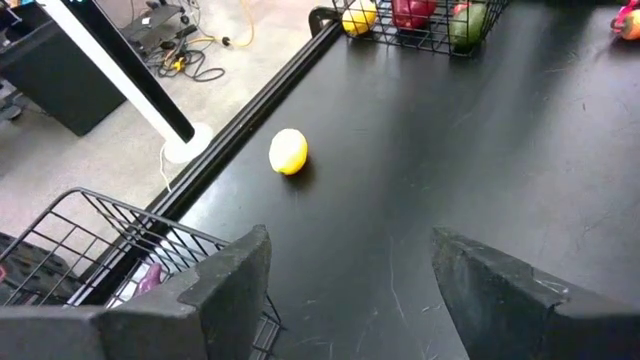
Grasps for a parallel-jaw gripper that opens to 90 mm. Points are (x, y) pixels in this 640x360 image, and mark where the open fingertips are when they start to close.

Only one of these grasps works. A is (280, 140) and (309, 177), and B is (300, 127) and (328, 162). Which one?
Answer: A

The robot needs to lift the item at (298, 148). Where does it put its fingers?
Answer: [[267, 162], [311, 171]]

